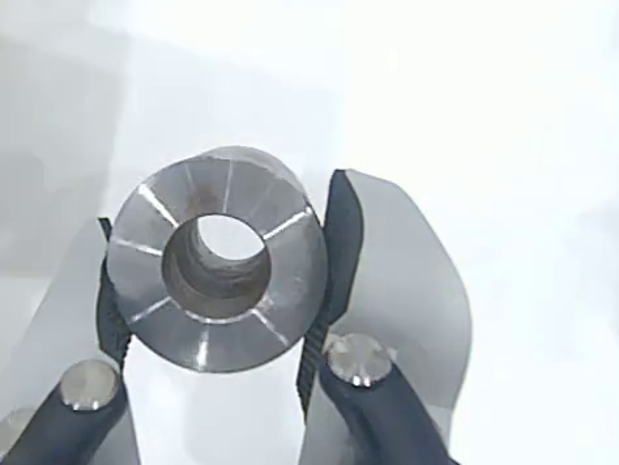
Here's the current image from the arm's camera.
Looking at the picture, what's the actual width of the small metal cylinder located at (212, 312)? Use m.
About 0.036 m
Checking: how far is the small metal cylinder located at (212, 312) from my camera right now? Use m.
About 0.104 m
